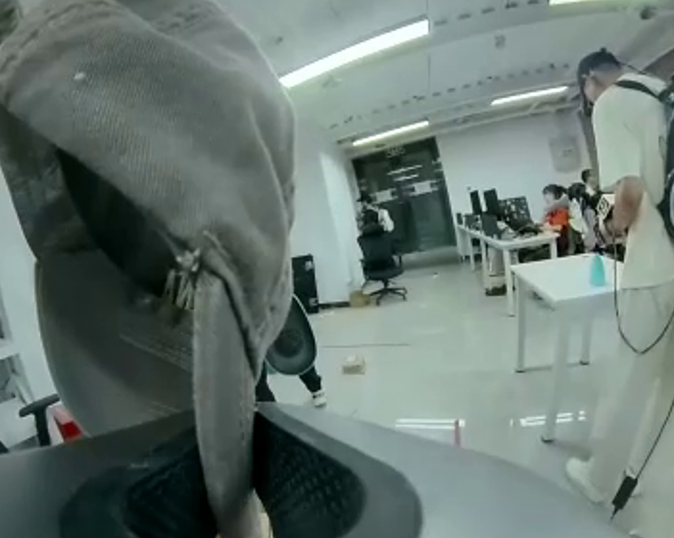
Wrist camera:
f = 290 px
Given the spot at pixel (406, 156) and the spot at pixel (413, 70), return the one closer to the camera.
The spot at pixel (413, 70)
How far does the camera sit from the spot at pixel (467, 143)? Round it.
Around 5.0 metres
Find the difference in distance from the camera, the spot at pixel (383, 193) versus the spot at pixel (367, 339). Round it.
Around 2.2 metres
